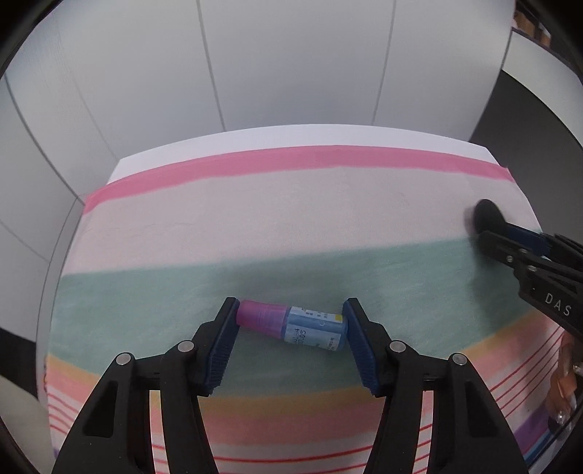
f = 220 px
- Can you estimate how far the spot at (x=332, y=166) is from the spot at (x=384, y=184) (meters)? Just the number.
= 0.05
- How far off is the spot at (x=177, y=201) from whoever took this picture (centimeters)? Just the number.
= 17
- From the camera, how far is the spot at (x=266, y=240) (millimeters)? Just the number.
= 148
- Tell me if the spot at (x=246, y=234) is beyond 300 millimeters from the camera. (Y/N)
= N
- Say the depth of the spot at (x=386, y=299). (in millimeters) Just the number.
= 127
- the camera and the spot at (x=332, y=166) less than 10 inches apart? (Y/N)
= Y
